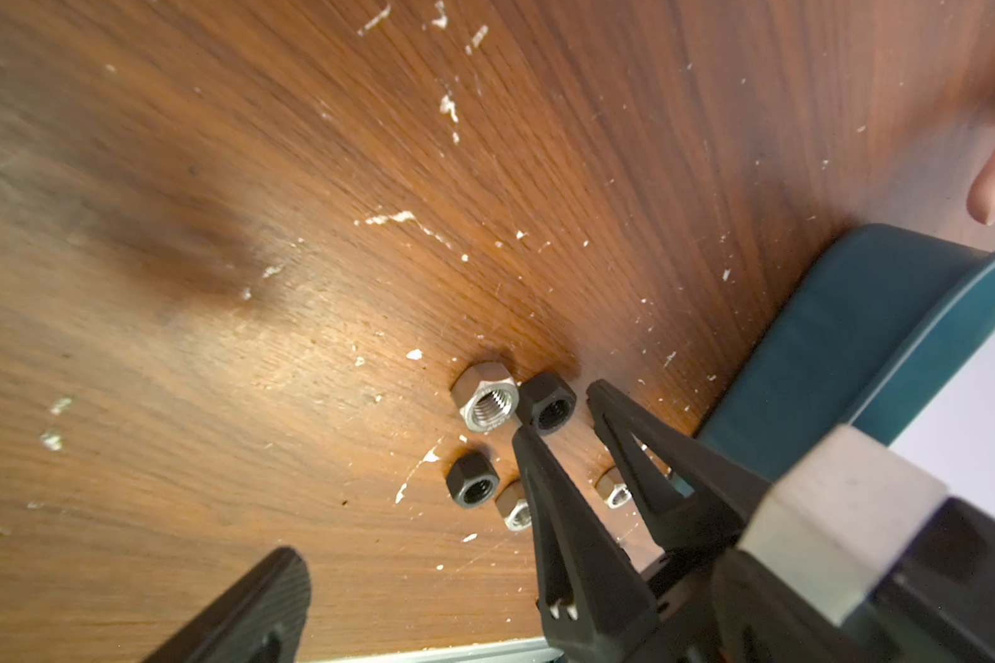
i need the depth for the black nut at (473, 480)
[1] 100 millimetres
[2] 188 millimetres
2
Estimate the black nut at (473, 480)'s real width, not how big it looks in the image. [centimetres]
2.1 centimetres.
